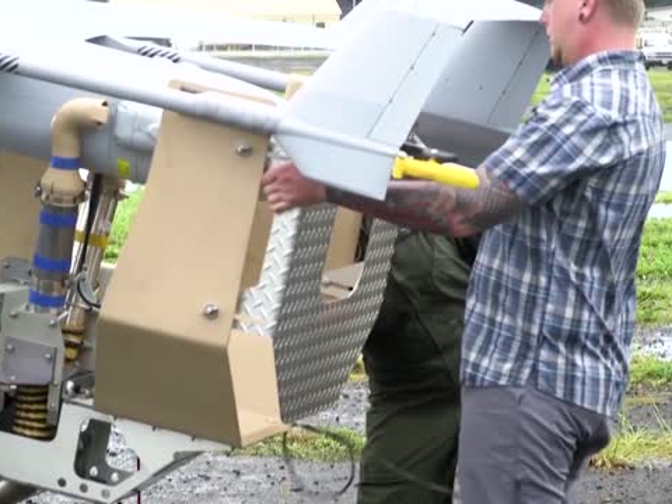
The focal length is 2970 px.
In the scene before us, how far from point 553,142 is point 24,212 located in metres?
3.68

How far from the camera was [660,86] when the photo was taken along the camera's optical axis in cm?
7542

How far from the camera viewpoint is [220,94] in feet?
23.2

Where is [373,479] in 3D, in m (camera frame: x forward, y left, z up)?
(9.86, -0.12, -0.75)

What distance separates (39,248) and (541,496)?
177 cm

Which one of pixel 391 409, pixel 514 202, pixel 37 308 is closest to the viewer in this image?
pixel 514 202

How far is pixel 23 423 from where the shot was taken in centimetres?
817

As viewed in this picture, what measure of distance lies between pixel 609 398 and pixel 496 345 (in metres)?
0.30

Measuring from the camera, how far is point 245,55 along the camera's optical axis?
149 feet

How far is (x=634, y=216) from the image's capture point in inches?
266

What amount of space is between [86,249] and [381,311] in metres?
1.22

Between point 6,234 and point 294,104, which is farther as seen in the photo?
point 6,234

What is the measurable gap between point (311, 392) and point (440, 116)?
1.08m

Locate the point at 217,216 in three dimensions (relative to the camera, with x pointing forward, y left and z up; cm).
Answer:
(695, 28, 8)

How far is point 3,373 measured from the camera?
8.15m

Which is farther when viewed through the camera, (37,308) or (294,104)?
(37,308)

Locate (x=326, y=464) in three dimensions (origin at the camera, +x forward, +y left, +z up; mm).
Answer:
(11924, 36, -851)

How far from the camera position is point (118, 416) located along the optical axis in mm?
7533

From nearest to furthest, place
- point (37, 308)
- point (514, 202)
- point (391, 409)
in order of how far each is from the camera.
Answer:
point (514, 202), point (37, 308), point (391, 409)

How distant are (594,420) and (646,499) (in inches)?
179

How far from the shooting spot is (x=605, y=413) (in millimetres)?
6806

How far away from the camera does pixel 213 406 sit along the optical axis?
284 inches

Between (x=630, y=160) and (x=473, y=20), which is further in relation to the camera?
(x=473, y=20)
